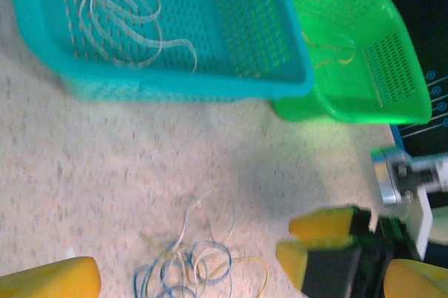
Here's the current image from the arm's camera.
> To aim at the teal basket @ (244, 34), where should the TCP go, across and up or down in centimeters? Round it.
right by 0, then up by 6
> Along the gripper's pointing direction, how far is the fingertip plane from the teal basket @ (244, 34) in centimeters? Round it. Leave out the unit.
33
